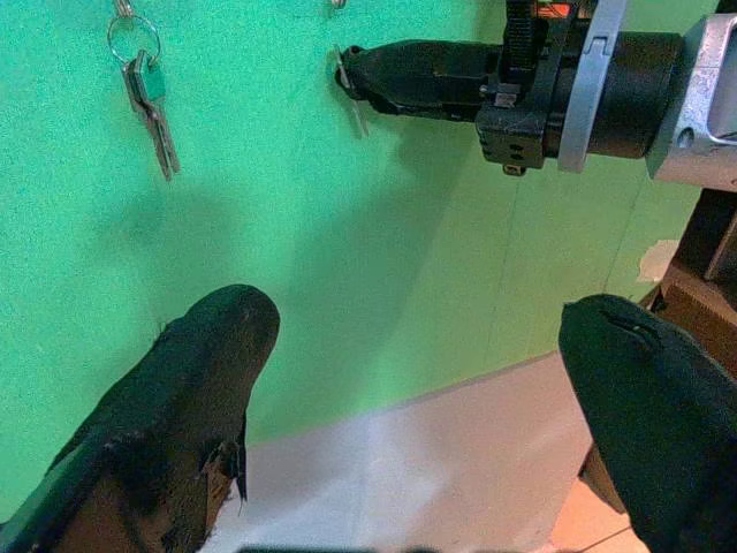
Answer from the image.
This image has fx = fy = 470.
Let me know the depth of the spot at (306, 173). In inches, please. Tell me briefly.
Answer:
Roughly 10 inches from the viewpoint.
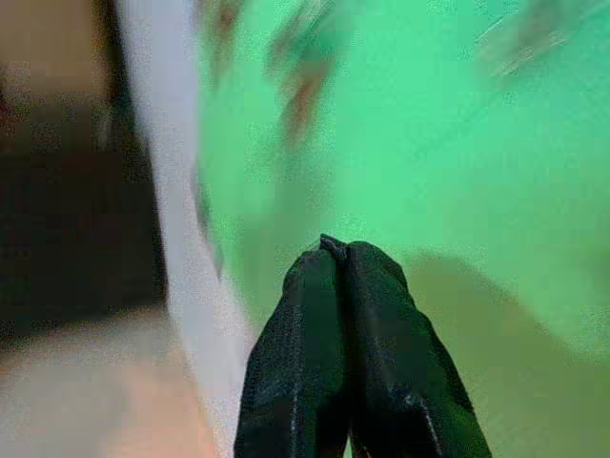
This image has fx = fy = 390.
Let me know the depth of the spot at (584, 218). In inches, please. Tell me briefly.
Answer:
Roughly 4 inches from the viewpoint.
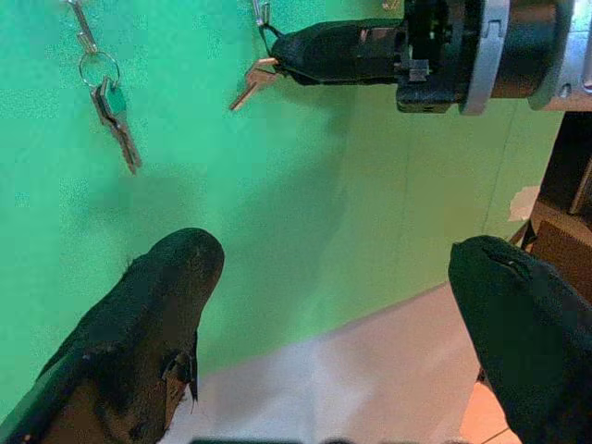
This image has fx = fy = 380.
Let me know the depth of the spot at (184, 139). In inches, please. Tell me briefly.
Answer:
Roughly 10 inches from the viewpoint.
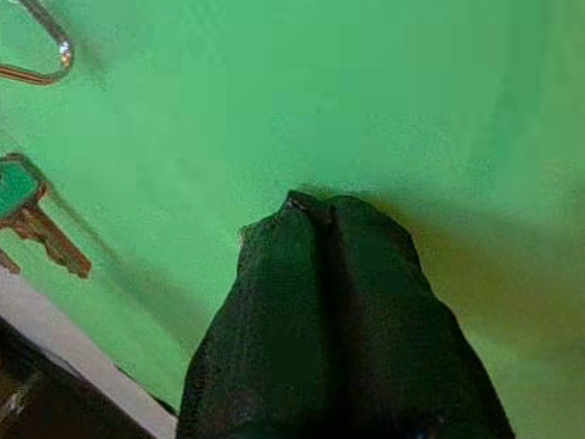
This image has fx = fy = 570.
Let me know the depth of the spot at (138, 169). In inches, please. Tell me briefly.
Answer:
Roughly 5 inches from the viewpoint.
